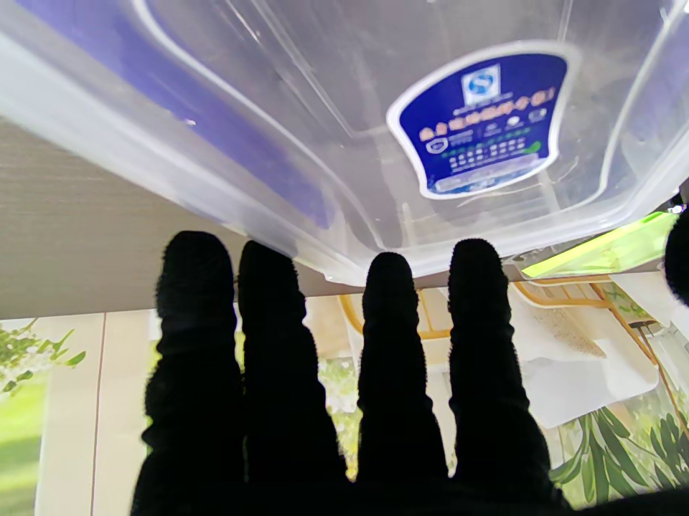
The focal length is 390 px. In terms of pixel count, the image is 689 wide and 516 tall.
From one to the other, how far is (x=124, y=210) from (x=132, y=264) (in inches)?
3.29

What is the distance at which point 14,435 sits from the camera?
1.132 feet

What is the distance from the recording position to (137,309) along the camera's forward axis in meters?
0.408

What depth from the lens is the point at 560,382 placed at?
0.520 m

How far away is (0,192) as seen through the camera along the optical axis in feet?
0.639

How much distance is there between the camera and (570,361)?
543 mm

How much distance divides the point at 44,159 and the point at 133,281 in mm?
171

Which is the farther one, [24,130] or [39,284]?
[39,284]

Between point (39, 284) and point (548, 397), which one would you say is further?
point (548, 397)

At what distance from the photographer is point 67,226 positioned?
23.4cm

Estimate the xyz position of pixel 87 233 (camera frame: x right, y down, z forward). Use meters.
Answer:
(-0.154, -0.015, 0.245)

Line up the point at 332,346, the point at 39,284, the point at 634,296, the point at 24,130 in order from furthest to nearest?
the point at 634,296 > the point at 332,346 > the point at 39,284 > the point at 24,130

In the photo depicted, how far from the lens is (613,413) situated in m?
0.522

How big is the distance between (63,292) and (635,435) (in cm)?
68.6

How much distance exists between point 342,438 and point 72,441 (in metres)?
0.248

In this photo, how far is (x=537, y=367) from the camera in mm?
526

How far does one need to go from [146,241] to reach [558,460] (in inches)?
20.18

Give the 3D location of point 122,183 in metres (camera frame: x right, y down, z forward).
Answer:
(-0.112, -0.038, 0.204)

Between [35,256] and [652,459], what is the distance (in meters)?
0.706

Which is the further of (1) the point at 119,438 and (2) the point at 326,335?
(2) the point at 326,335

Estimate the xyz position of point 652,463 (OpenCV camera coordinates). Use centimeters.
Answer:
(40.6, 27.2, 49.1)

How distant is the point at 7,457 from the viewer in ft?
1.111

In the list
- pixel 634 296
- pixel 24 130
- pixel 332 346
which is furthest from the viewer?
pixel 634 296
